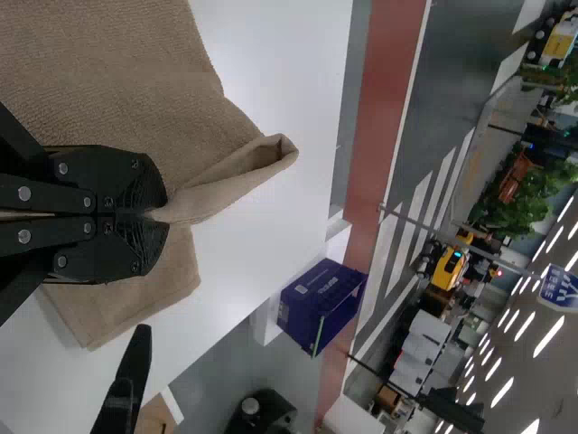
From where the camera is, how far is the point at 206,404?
8.317ft

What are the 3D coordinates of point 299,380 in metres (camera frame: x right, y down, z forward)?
(0.126, 1.907, 4.040)

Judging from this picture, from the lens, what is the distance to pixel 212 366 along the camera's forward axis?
7.832 ft

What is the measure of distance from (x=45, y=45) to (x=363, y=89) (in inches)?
92.88

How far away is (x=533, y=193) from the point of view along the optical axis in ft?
36.703

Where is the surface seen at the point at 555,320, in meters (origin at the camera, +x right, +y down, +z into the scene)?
(5.175, 2.071, 6.788)

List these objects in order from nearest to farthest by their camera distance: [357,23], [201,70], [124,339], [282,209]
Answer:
[201,70], [124,339], [282,209], [357,23]

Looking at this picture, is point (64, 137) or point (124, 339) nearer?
point (64, 137)

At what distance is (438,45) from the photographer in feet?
10.385

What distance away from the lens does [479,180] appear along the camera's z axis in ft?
27.832

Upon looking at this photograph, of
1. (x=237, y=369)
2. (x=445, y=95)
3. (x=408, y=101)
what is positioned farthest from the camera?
(x=445, y=95)

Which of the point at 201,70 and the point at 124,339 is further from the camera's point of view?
the point at 124,339

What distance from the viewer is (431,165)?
15.420 feet

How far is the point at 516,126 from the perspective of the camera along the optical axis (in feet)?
25.209

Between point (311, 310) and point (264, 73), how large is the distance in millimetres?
1766

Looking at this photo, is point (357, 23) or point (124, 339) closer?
point (124, 339)

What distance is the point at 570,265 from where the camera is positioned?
809.6cm

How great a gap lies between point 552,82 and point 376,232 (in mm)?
6029

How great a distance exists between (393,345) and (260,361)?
668.6 cm

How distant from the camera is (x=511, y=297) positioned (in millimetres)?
10629

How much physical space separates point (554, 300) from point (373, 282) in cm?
236.6

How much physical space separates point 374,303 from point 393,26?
410.6 centimetres

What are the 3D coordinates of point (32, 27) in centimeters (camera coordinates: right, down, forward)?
(-18.0, -13.1, 24.8)
